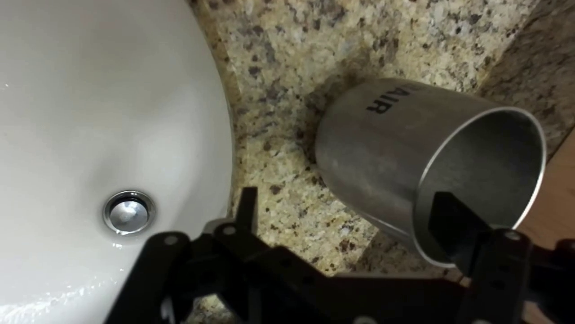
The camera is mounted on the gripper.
Of the surface at (378,143) and the surface at (77,310), the one nearer the lens is the surface at (378,143).
In this photo, of the surface at (331,39) and the surface at (195,296), the one closer to the camera is the surface at (195,296).
The camera sees the surface at (109,264) at a depth of 0.356 m.
The camera's distance to the surface at (114,110) comes out to 0.306 m.
The vector from the surface at (331,39) to the surface at (195,296) has a length of 0.171 m.
The picture puts the surface at (559,199) at a depth of 0.192 m.
